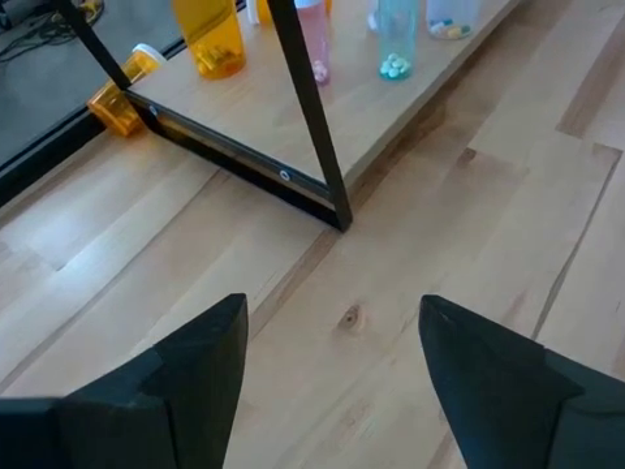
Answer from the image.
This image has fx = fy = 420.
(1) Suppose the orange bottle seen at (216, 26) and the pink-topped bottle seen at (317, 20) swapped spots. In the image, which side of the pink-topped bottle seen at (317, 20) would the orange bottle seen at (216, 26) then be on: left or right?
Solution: Right
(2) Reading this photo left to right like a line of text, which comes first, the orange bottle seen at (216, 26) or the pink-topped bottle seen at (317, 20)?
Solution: The orange bottle
